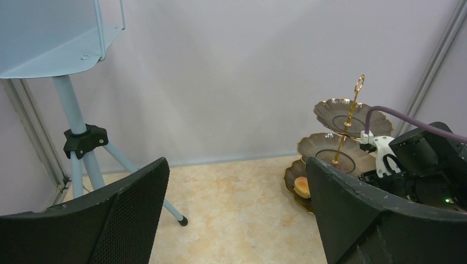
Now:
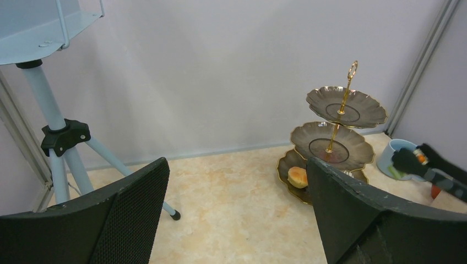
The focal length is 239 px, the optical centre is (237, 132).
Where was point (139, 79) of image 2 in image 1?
[152, 88]
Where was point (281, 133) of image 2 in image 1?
[288, 144]
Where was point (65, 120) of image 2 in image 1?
[86, 125]
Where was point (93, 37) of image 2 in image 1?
[112, 47]
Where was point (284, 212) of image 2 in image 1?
[290, 221]
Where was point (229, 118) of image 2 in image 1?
[237, 127]
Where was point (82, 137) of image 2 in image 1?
[101, 141]
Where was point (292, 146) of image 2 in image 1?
[299, 156]
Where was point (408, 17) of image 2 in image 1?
[414, 33]
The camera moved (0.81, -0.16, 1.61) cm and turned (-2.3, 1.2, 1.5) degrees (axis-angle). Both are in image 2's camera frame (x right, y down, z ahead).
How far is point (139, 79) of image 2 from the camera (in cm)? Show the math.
In image 1: (152, 88)
Lens distortion: small
Corrected for the turn = (152, 88) rotated by (2.3, -1.2, -1.5) degrees = (144, 80)
Parallax in x = 144 - 139 = 5 px, too small to triangulate
Depth ≈ 61.8 cm
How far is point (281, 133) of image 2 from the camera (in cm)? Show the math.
In image 1: (288, 144)
Lens distortion: small
Corrected for the turn = (288, 144) rotated by (2.3, -1.2, -1.5) degrees = (283, 133)
Parallax in x = 283 - 281 = 2 px, too small to triangulate
Depth ≈ 83.4 cm
